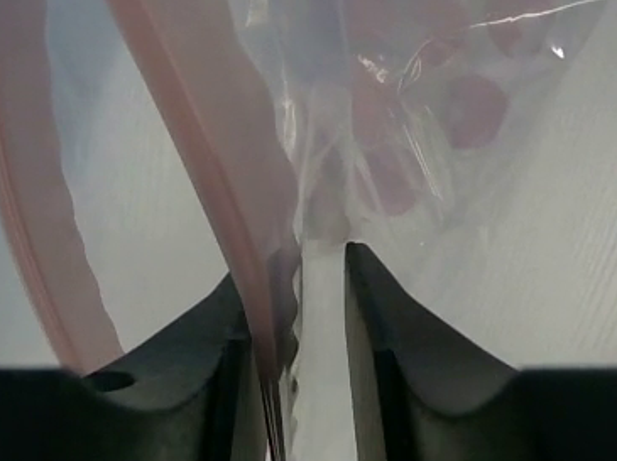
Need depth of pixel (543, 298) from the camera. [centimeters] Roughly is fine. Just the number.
31
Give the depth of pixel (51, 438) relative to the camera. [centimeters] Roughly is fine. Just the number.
4
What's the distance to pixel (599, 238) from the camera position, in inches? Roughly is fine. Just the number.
12
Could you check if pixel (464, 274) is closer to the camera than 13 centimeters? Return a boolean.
false
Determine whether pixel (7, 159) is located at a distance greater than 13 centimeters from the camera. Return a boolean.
true
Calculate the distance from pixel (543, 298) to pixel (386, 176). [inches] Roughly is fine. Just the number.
4
